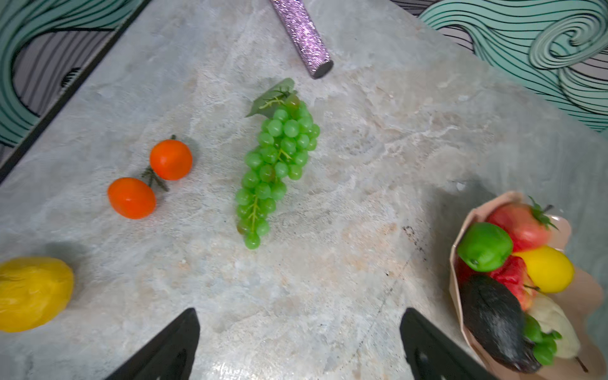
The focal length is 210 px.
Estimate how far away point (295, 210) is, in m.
0.29
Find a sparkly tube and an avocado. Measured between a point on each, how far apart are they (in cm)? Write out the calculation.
Sparkly tube: pixel (290, 17), depth ≈ 32.0 cm
Avocado: pixel (492, 313), depth ≈ 22.9 cm
Gap across the image ≈ 43.1 cm
Depth gap = 32.0 - 22.9 = 9.1 cm
Total distance = sqrt(gap across the image^2 + depth gap^2) = sqrt(43.1^2 + 9.1^2) = 44.1 cm
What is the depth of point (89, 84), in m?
0.26
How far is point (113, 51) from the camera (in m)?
0.27
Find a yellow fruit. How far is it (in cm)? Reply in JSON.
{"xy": [549, 267], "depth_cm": 28.2}
